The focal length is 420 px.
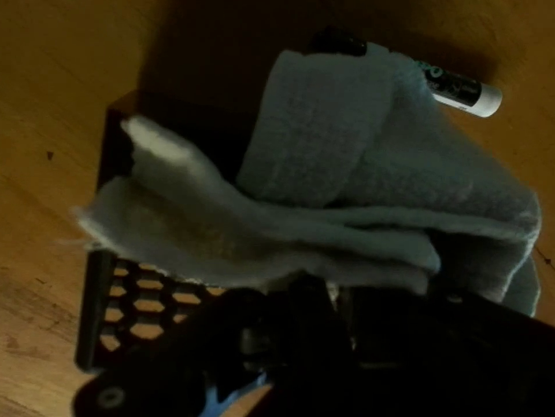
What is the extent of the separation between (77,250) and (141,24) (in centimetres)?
13.3

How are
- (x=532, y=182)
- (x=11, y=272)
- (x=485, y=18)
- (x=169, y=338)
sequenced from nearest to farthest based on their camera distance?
1. (x=169, y=338)
2. (x=11, y=272)
3. (x=485, y=18)
4. (x=532, y=182)

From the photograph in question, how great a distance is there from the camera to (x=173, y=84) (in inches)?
9.09

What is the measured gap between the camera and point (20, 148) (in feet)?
0.720

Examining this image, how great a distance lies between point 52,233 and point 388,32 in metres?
0.228

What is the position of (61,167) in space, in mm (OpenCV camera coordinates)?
(-120, -23, 228)

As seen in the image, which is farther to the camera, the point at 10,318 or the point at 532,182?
the point at 532,182

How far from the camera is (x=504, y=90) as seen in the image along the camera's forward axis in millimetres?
285

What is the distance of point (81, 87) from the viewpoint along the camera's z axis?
0.219 m

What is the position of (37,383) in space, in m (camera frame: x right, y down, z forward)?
(-0.154, 0.113, 0.261)

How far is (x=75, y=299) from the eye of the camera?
251mm

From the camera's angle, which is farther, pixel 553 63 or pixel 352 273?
pixel 553 63

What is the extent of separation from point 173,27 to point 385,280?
0.173m

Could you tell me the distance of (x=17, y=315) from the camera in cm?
24.5

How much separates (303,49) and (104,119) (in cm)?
11.9

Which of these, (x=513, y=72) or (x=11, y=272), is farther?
(x=513, y=72)

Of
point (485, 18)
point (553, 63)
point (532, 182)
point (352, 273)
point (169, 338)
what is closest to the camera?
point (169, 338)

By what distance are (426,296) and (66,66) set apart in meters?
0.202

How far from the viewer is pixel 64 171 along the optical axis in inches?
9.01

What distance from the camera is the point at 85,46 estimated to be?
0.702 feet

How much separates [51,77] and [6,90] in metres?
0.024

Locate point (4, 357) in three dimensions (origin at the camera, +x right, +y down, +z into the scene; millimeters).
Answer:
(-169, 93, 250)

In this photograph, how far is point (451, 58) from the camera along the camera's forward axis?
26.9 centimetres
